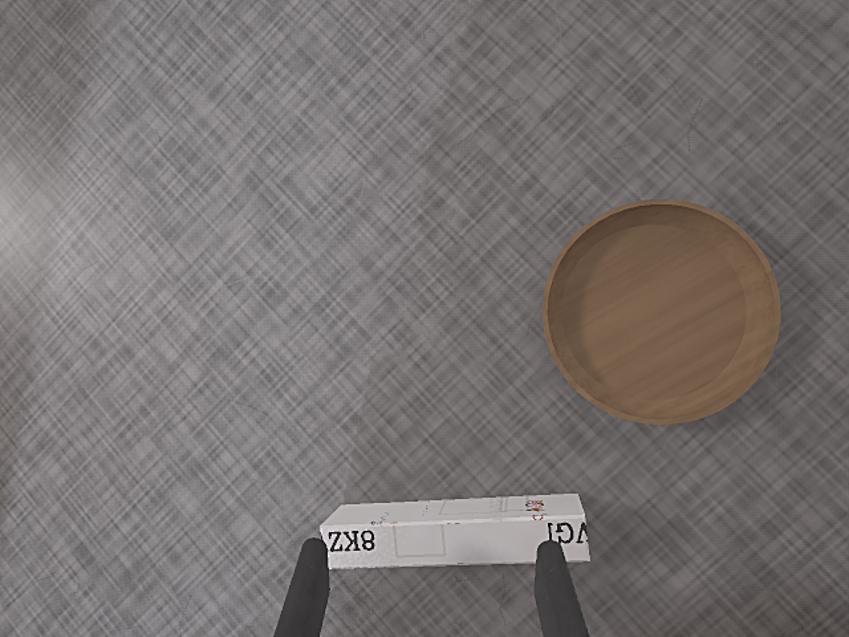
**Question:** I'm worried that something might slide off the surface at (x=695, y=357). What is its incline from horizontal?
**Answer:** 0 deg

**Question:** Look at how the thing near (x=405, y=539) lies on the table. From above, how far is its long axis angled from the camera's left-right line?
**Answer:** 6 deg

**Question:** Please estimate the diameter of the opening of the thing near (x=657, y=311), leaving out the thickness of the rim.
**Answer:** 2.5 inches

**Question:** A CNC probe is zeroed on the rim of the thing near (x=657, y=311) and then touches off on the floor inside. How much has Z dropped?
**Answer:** 0.3 inches

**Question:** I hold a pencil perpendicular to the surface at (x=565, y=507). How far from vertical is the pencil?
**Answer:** 90 deg

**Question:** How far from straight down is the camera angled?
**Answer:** 10 deg

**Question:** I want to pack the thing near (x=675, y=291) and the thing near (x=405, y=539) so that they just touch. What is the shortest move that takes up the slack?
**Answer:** 1.1 inches

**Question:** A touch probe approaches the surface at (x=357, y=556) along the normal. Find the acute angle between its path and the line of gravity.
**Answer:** 0 deg

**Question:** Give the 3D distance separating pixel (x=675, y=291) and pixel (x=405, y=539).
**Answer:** 4.4 inches

